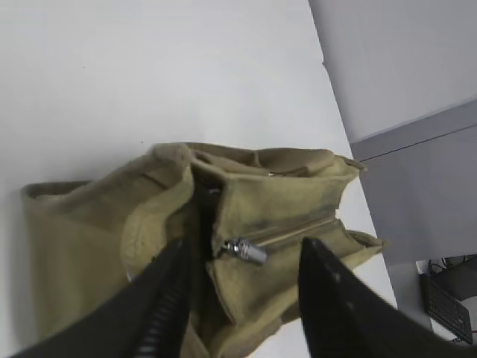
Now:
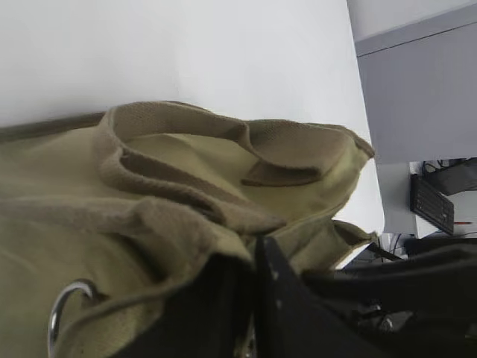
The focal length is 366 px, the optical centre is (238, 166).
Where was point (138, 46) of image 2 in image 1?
[201, 107]
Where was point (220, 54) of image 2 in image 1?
[253, 123]
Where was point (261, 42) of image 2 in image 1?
[281, 121]
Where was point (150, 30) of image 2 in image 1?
[209, 99]
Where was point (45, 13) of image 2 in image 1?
[150, 77]
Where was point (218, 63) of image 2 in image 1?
[252, 129]
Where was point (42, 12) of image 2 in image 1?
[148, 76]
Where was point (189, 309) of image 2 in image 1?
on the gripper
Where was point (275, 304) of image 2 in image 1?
on the gripper
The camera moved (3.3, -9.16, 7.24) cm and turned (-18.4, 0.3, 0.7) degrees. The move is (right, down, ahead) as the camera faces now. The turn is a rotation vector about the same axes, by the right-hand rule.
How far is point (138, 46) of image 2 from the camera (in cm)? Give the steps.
Same point in image 1: (201, 107)
Lens distortion: small
Without the rotation = (201, 107) rotated by (18.4, -0.3, -0.7) degrees = (193, -25)
Shift in y = -25 - 46 = -71 px
Pixels from centre = -25 - 166 = -191 px
Depth = (focal length × move down - pixels from centre × move ahead) / shift = (366 × (-9.16) - (-191) × 7.24) / (-71) = (-3352.56 - (-1382.84)) / (-71) = -1969.72 / (-71) = 27.7 cm
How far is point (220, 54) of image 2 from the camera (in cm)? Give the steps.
Same point in image 1: (253, 123)
Lens distortion: small
Without the rotation = (253, 123) rotated by (18.4, -0.3, -0.7) degrees = (251, -6)
Shift in y = -6 - 54 = -60 px
Pixels from centre = -6 - 166 = -172 px
Depth = (focal length × move down - pixels from centre × move ahead) / shift = (366 × (-9.16) - (-172) × 7.24) / (-60) = (-3352.56 - (-1245.28)) / (-60) = -2107.28 / (-60) = 35.1 cm
